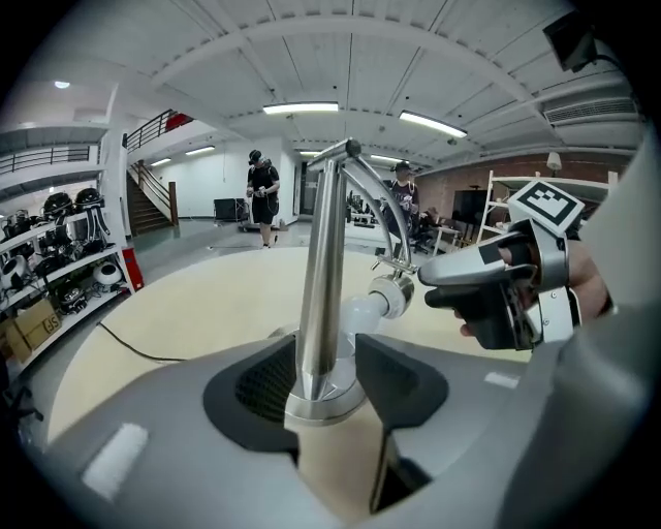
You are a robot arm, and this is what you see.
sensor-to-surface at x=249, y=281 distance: 0.39 m
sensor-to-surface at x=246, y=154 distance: 3.74 m
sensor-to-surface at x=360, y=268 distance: 0.56 m
